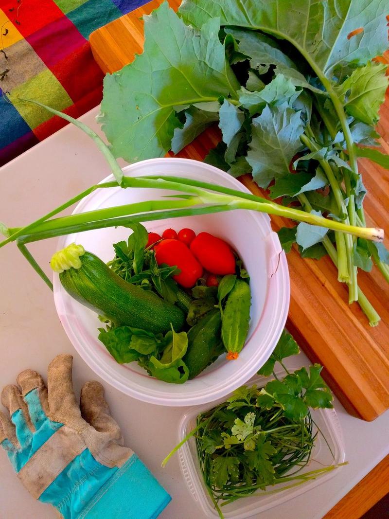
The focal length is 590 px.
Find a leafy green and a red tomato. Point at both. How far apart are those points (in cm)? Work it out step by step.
Leafy green: at (274, 142), depth ≈ 68.3 cm
Red tomato: at (179, 260), depth ≈ 72.8 cm
Offset in the image plane ≈ 17.5 cm
Depth offset = 72.8 - 68.3 = 4.5 cm
Total distance = √(offset in the image plane² + depth offset²) = √(17.5² + 4.5²) = 18.1 cm
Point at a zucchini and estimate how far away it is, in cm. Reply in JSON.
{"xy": [113, 293], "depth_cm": 65.5}
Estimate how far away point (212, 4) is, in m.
0.675
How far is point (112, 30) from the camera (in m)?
0.816
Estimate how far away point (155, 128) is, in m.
0.719
